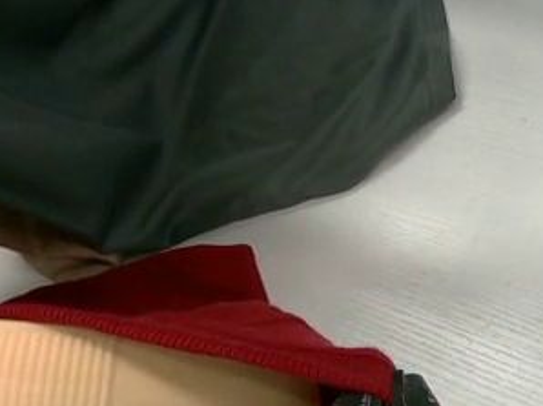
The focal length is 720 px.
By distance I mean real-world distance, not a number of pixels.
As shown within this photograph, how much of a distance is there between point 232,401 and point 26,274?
1.329 ft

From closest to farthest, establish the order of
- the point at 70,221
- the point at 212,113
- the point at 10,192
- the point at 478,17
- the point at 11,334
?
the point at 11,334, the point at 10,192, the point at 70,221, the point at 478,17, the point at 212,113

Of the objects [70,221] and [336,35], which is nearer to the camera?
[70,221]

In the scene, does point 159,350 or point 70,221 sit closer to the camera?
point 159,350

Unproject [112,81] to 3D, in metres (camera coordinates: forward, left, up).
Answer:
(0.508, 0.103, 0.079)

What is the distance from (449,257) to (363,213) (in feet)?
0.20

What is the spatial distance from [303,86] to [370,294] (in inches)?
6.19

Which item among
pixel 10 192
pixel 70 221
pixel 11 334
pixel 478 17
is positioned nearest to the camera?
pixel 11 334

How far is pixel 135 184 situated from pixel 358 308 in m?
0.17

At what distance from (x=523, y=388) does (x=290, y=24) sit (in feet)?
0.99

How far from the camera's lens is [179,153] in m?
0.50

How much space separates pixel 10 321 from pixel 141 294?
312 millimetres

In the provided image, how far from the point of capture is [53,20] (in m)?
0.48

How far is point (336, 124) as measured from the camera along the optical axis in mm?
457

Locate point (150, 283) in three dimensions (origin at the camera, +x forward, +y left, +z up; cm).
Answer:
(45.6, 7.3, -5.0)

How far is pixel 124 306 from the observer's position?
45.3 centimetres

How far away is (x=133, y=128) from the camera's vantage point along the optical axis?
500 mm

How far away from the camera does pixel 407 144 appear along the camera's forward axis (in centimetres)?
44.4

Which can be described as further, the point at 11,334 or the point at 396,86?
the point at 396,86

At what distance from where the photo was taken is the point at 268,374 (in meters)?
0.14

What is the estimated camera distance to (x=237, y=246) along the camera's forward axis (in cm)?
44.9

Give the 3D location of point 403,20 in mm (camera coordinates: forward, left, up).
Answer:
(474, -87, 118)

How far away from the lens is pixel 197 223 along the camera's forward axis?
0.47m
